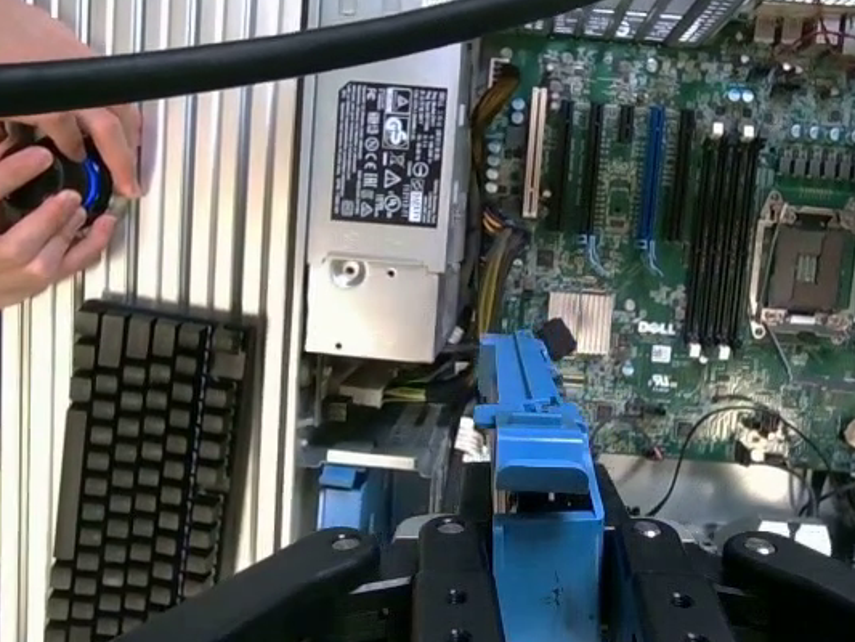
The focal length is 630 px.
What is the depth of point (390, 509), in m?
0.378
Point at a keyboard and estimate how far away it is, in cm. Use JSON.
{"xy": [159, 379], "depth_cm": 44.8}
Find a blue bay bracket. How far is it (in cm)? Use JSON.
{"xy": [547, 552], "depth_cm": 11.2}
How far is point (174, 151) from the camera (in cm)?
46.8
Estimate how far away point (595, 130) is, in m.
0.431
